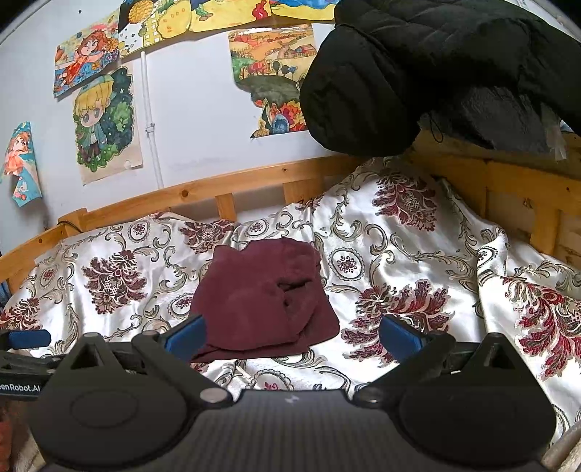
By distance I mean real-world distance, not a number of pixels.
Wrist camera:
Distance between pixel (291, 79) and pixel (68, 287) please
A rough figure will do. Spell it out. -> Seven hundred eighty-eight millimetres.
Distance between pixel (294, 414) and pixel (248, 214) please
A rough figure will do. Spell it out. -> Seven hundred thirty-one millimetres.
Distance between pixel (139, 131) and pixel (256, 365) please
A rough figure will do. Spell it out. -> Seven hundred fifty-two millimetres.
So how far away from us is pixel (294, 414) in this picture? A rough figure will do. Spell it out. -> Forty-eight millimetres.
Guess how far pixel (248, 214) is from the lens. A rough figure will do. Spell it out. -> Seven hundred fifty-four millimetres.
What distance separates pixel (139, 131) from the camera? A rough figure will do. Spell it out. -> Six hundred sixty-nine millimetres.
